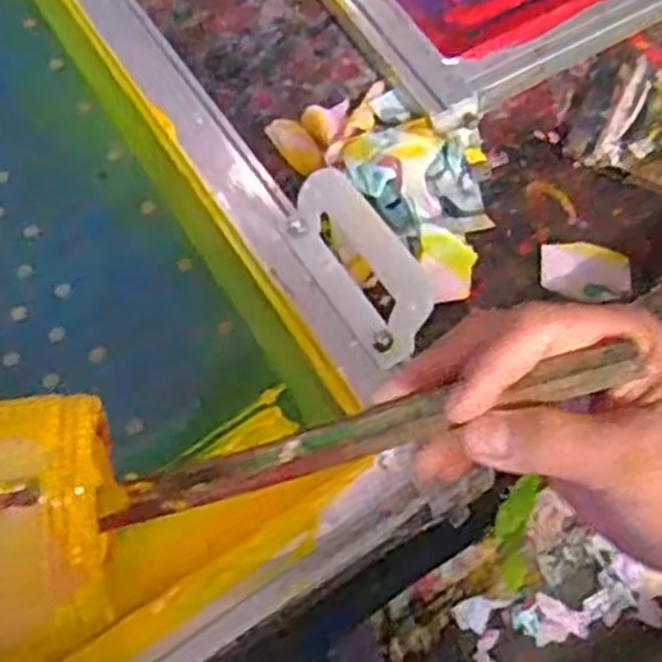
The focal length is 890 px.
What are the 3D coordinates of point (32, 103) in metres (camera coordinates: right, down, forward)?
(-0.219, -0.171, 0.684)

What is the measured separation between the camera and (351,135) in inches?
24.73

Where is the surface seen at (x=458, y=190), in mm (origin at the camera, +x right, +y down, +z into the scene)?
(90, -99, 613)

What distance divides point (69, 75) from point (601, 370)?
522 mm

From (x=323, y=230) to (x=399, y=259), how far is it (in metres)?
0.063

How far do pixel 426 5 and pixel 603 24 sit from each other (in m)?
0.149

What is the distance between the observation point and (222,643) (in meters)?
0.457

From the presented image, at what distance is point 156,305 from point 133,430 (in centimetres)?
8.4

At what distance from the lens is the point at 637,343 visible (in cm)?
32.6

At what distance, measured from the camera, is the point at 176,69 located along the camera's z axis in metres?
0.652

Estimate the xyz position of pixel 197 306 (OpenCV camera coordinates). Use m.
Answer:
(-0.081, -0.017, 0.576)

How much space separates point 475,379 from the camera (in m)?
0.324

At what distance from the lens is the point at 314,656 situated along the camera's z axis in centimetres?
141.3

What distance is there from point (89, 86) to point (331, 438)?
1.458 feet

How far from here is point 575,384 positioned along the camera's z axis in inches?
12.78

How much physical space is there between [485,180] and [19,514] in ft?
1.334

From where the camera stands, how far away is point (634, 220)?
0.608 meters

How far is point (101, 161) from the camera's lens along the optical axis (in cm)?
64.6

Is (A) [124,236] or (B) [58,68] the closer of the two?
(A) [124,236]
